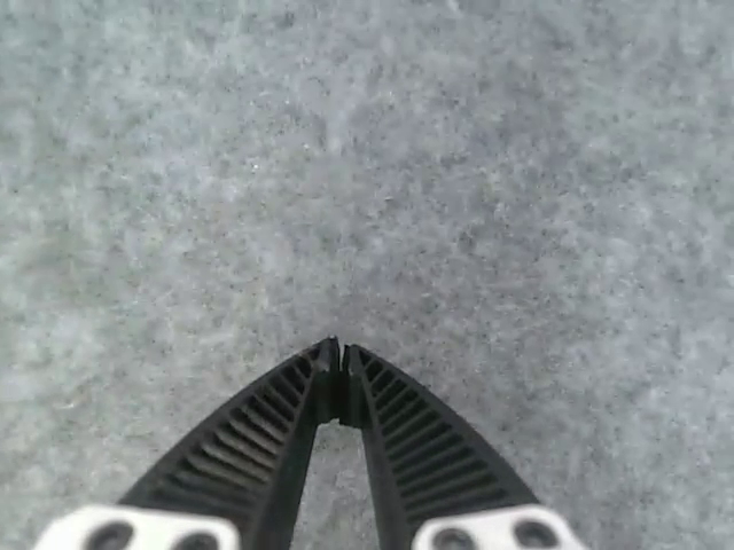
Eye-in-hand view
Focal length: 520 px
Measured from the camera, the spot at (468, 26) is 147 millimeters away.
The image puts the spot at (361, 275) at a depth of 138 millimeters.
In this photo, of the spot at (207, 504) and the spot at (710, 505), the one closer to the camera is the spot at (207, 504).
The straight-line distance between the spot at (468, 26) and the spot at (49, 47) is 116 millimeters.
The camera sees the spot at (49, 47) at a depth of 142 millimeters.
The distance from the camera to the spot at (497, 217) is 140 millimeters.
